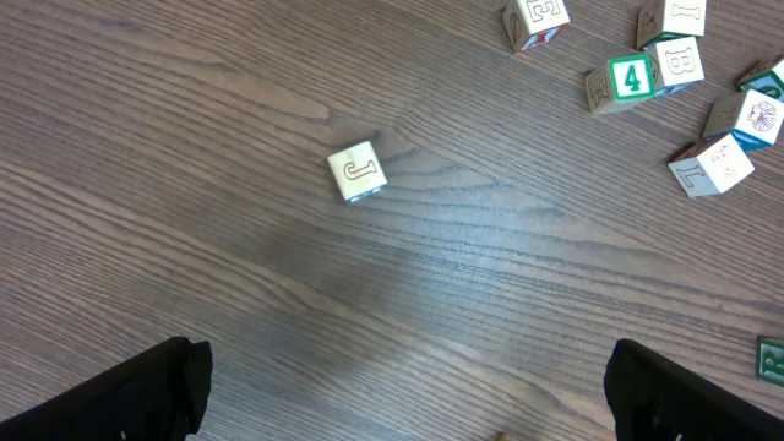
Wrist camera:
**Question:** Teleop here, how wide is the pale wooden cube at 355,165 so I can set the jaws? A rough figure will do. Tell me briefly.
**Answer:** 3 centimetres, roughly.

